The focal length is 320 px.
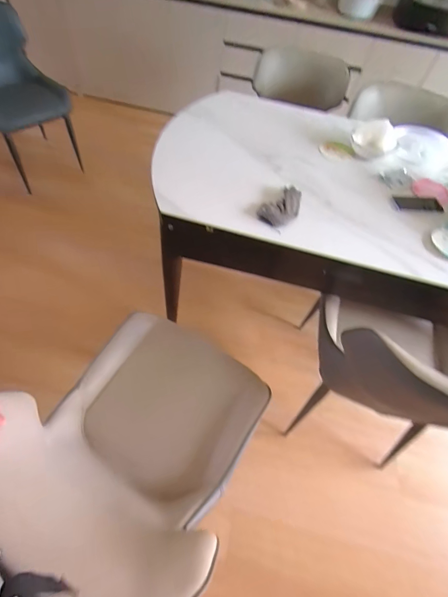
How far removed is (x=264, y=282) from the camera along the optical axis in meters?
1.542

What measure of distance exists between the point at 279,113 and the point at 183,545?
136.3 cm

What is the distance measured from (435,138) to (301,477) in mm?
1319

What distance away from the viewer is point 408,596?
1.064 meters

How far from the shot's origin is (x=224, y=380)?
0.975m

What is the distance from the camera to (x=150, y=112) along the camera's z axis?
239.3 cm

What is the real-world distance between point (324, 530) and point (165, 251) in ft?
3.462

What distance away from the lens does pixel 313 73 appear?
59.91 inches

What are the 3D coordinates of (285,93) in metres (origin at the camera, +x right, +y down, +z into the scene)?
(0.323, -1.090, 1.609)

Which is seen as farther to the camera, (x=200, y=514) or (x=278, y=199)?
(x=278, y=199)

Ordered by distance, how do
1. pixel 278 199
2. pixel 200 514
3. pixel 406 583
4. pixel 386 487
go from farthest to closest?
1. pixel 386 487
2. pixel 406 583
3. pixel 278 199
4. pixel 200 514

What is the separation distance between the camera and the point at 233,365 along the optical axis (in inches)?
39.09

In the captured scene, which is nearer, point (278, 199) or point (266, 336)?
point (278, 199)

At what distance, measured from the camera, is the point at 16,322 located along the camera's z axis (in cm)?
136.1

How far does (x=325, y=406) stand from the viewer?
4.450 ft

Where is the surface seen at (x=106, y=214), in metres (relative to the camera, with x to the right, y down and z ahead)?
(-0.759, -0.541, 1.955)

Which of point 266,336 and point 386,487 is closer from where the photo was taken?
point 386,487

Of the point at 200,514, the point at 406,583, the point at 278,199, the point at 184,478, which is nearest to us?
the point at 200,514

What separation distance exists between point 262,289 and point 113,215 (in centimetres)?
110.7

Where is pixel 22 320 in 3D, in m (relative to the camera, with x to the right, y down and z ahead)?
(-0.896, 0.097, 1.370)

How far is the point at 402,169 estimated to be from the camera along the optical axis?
41.40 inches

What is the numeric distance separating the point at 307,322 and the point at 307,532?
2.574 feet

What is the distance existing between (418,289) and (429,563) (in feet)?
2.975
